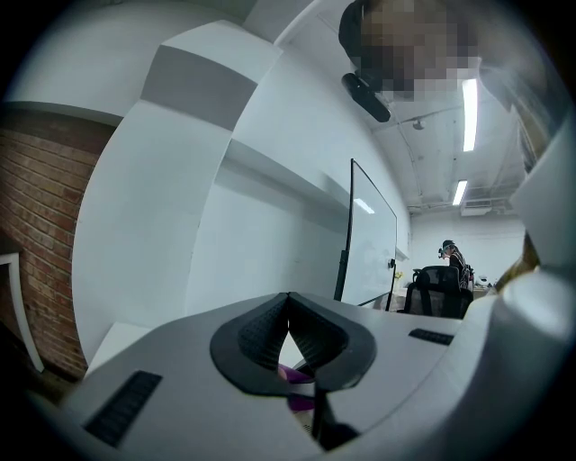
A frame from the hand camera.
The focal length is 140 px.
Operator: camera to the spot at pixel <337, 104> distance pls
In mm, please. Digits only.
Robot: 1069
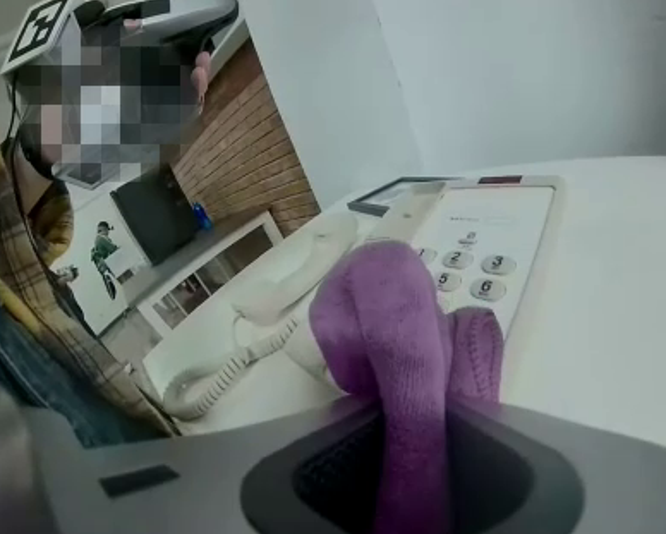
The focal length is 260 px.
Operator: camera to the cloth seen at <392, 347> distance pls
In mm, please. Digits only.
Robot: 83
